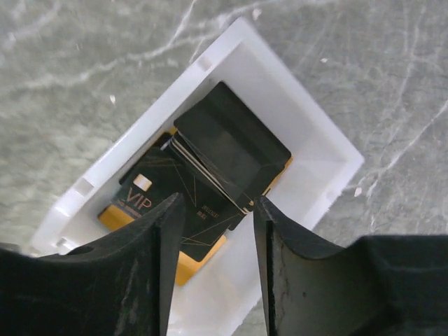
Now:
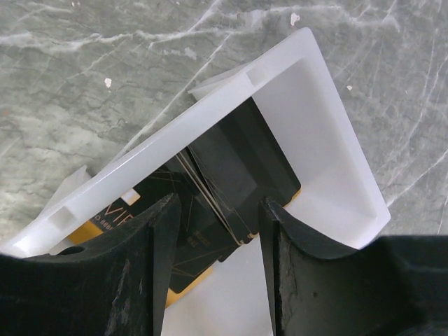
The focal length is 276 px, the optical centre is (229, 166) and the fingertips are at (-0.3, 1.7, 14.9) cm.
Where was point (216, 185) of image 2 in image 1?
[212, 163]
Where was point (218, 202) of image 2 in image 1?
[217, 178]
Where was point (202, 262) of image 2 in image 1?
[215, 232]
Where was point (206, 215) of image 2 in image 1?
[209, 190]
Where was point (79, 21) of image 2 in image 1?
[84, 58]
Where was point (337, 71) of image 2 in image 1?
[307, 48]
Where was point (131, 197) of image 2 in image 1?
[144, 184]
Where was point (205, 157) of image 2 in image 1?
[197, 141]
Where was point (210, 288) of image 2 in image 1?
[226, 255]
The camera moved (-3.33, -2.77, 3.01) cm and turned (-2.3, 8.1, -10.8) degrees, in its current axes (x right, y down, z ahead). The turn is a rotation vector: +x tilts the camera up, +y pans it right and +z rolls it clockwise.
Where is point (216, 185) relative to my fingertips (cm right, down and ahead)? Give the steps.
Same point in image 1: (212, 163)
Lens distortion: small
Without the rotation = (212, 163) rotated by (2.3, -8.1, 10.8) degrees = (174, 145)
Parallax in x = 174 − 216 = -42 px
Pixels from centre = 174 − 229 = -55 px
Depth = (focal length × move right − pixels from centre × move ahead) / parallax = (276 × (-3.33) − (-55) × 3.01) / (-42) = (-919.08 − (-165.55)) / (-42) = -753.53 / (-42) = 17.9 cm
Right of the camera = (x − centre x) × depth / focal length = (216 − 229) × 17.9 / 276 = -0.8 cm
Down from the camera = (y − centre y) × depth / focal length = (185 − 166) × 17.9 / 276 = 1.2 cm
Offset = (right, down, depth) − fingertips = (-0.8, 1.2, 17.9) − (-0.3, 1.7, 14.9) = (-0.5, -0.5, 3.0) cm
Between the fingers? no
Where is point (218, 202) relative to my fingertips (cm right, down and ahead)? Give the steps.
Same point in image 1: (217, 178)
Lens distortion: small
Without the rotation = (217, 178) rotated by (2.3, -8.1, 10.8) degrees = (177, 161)
Parallax in x = 177 − 218 = -41 px
Pixels from centre = 177 − 229 = -52 px
Depth = (focal length × move right − pixels from centre × move ahead) / parallax = (276 × (-3.33) − (-52) × 3.01) / (-41) = (-919.08 − (-156.52)) / (-41) = -762.56 / (-41) = 18.6 cm
Right of the camera = (x − centre x) × depth / focal length = (218 − 229) × 18.6 / 276 = -0.7 cm
Down from the camera = (y − centre y) × depth / focal length = (202 − 166) × 18.6 / 276 = 2.4 cm
Offset = (right, down, depth) − fingertips = (-0.7, 2.4, 18.6) − (-0.3, 1.7, 14.9) = (-0.4, 0.7, 3.7) cm
Between the fingers? no
